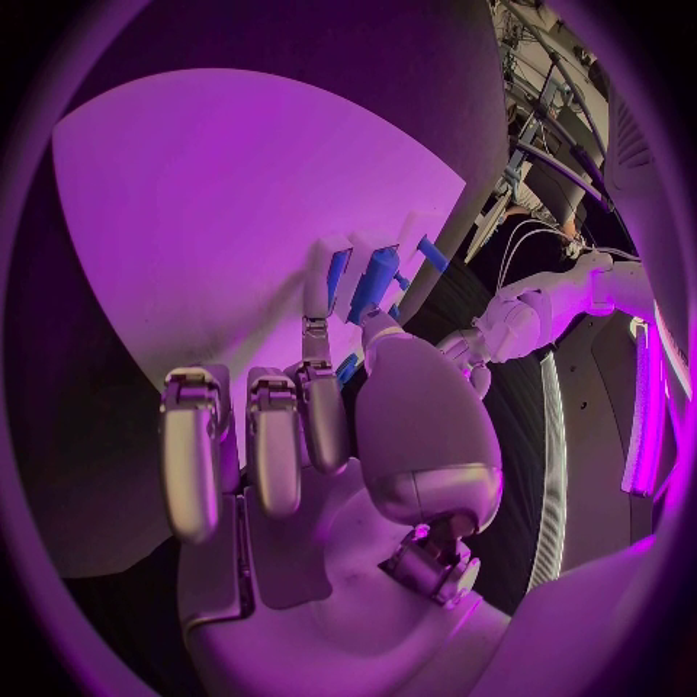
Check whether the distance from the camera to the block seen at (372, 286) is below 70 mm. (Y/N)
N
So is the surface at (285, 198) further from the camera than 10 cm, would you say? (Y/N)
N
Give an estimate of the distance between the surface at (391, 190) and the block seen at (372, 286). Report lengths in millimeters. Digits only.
63
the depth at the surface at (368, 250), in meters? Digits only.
0.128
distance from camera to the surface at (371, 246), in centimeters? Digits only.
12.9
